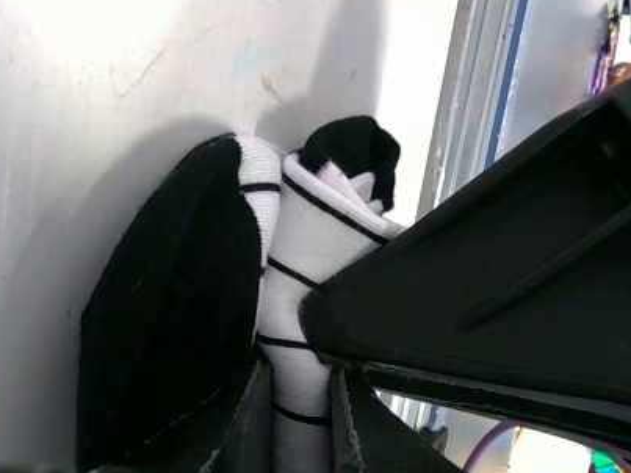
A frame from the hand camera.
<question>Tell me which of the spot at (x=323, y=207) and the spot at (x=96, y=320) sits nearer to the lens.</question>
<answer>the spot at (x=96, y=320)</answer>
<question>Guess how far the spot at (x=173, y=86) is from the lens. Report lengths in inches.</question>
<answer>4.5 in</answer>
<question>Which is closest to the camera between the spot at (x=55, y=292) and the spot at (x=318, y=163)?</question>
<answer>the spot at (x=55, y=292)</answer>
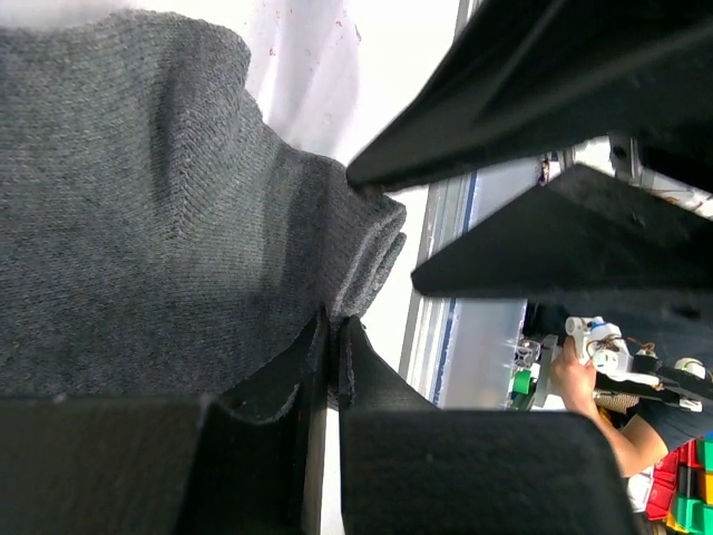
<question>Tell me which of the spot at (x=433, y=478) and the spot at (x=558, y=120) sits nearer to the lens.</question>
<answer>the spot at (x=433, y=478)</answer>
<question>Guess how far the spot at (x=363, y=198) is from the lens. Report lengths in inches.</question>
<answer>5.0 in</answer>
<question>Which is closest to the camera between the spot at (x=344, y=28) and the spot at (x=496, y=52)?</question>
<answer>the spot at (x=496, y=52)</answer>
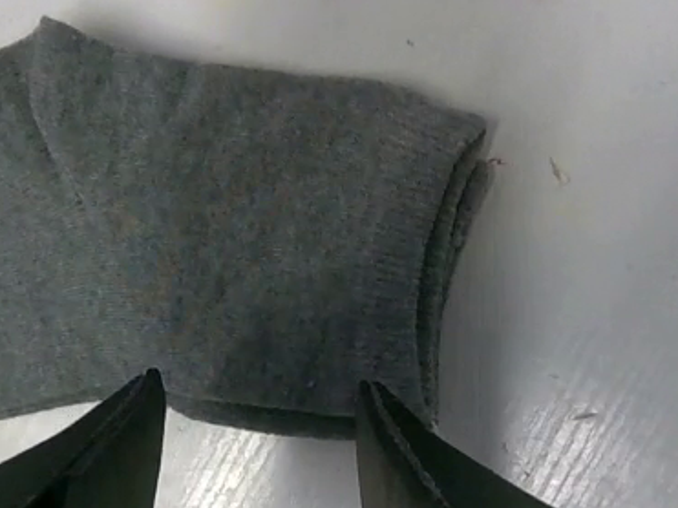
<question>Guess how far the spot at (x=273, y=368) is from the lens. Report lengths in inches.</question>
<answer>7.0 in</answer>
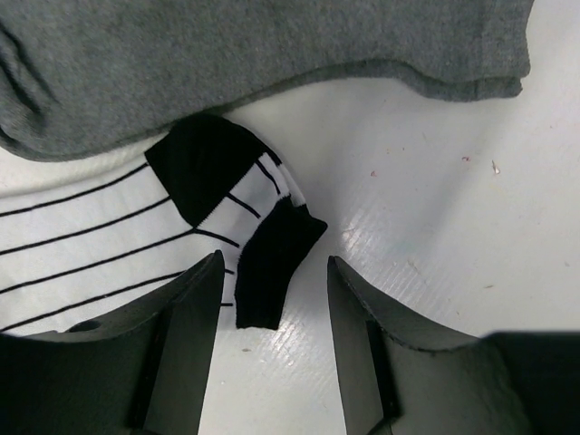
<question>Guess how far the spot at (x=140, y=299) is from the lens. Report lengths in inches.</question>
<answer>3.7 in</answer>
